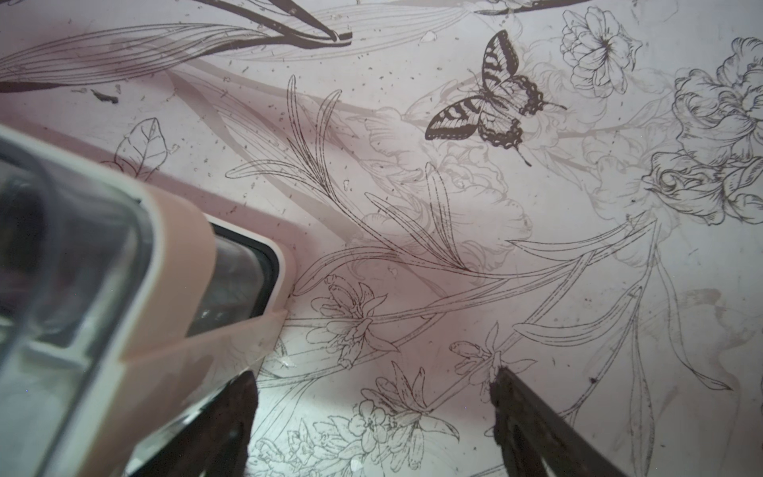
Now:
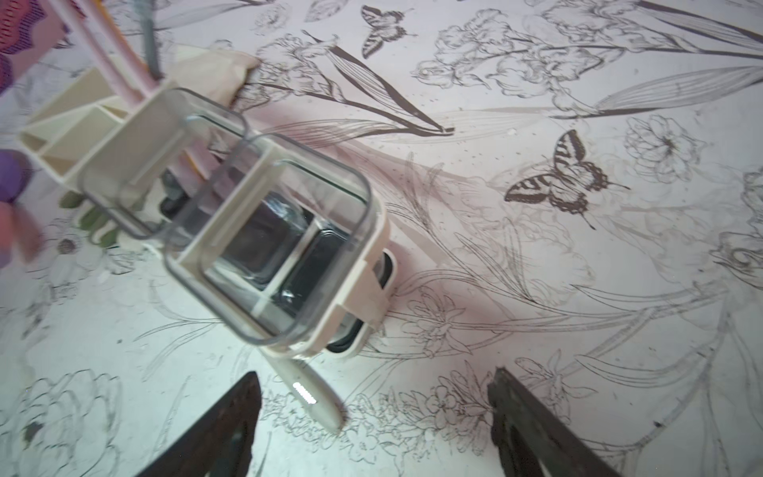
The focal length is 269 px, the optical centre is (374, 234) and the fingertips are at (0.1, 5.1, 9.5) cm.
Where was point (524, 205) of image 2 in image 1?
[450, 143]
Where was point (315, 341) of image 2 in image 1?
out of view
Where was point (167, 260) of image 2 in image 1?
out of view
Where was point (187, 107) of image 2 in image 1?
out of view
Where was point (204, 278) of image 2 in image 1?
out of view
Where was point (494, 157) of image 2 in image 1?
[409, 76]
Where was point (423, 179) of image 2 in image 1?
[314, 117]
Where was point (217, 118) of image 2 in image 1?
out of view
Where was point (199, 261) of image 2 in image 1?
out of view
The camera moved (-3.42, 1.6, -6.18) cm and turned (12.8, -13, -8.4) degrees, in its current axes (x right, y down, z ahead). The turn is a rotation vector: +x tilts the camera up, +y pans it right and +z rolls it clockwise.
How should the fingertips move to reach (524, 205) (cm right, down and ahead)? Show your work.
Match in image 1: (450, 143)
Lens distortion: small, but non-square pixels can throw off triangulation
Estimated depth ~ 22.0 cm
Right of the camera ~ 12.3 cm
Down from the camera ~ -2.2 cm
Offset = (right, down, depth) - fingertips = (12.3, -2.2, 22.0) - (0.1, 5.1, 9.5) = (12.2, -7.3, 12.5) cm
Between the fingers? no
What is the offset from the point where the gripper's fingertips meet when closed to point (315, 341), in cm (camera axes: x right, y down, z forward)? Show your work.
Match in image 1: out of view, so can't triangulate
Estimated depth ~ 10.7 cm
Right of the camera ~ -2.4 cm
Down from the camera ~ 4.0 cm
Offset = (right, down, depth) - fingertips = (-2.4, 4.0, 10.7) - (0.1, 5.1, 9.5) = (-2.5, -1.1, 1.2) cm
Between the fingers? no
